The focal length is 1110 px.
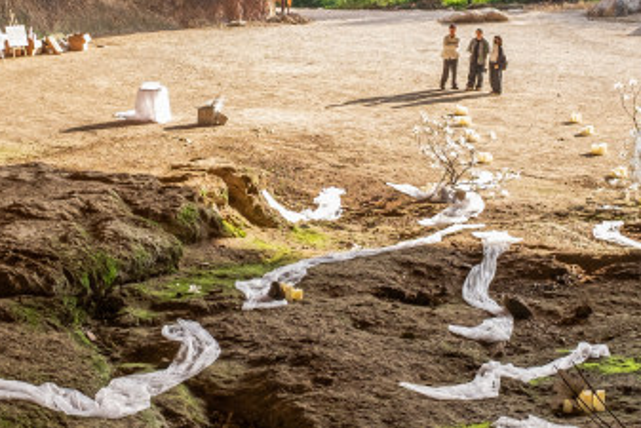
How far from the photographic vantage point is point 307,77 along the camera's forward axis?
27.4 m

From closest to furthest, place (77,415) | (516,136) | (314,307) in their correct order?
1. (77,415)
2. (314,307)
3. (516,136)

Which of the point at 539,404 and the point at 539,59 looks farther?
the point at 539,59

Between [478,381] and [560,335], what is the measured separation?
1636 mm

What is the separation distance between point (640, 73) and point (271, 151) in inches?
571

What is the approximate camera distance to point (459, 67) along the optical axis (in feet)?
97.8

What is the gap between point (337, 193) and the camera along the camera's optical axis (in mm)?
16563

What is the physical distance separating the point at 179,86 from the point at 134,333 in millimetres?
15934

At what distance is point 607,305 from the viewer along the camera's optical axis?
1133 cm

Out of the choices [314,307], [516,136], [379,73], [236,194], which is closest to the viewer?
[314,307]

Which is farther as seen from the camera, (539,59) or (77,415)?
(539,59)

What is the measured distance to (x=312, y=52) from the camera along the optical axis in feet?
105

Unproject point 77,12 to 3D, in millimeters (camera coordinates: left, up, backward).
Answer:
(7790, 6450, -34978)

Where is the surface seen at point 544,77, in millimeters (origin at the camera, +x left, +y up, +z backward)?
(-5664, 3469, -27982)

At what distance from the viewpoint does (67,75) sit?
26399 millimetres

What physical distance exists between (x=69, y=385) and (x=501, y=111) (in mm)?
16270

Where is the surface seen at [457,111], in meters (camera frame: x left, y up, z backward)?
(-2.79, 2.10, -22.57)

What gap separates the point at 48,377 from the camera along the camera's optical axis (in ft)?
28.8

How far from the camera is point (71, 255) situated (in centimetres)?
1112

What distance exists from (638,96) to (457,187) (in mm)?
10257

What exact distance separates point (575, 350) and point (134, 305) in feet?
13.8

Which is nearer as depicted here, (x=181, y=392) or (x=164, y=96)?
(x=181, y=392)

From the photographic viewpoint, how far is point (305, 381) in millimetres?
8964
